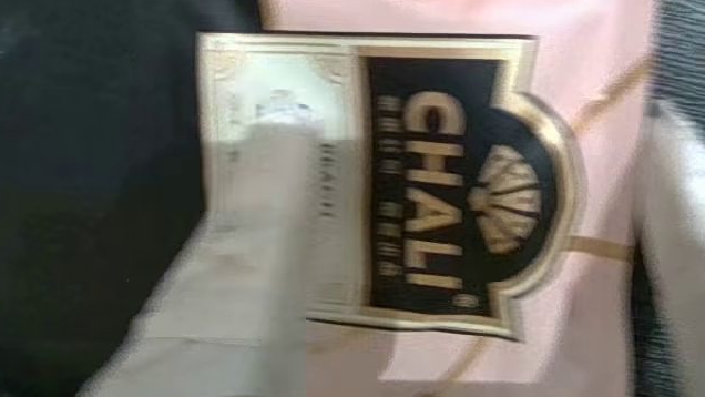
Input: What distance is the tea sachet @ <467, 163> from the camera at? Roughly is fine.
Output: around 11 centimetres
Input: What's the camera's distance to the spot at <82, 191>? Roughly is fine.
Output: around 13 centimetres
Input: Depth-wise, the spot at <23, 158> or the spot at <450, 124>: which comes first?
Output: the spot at <450, 124>
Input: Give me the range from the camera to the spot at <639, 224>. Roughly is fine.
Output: around 11 centimetres
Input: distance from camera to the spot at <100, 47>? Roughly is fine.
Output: around 13 centimetres
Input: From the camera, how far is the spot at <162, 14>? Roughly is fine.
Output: around 12 centimetres
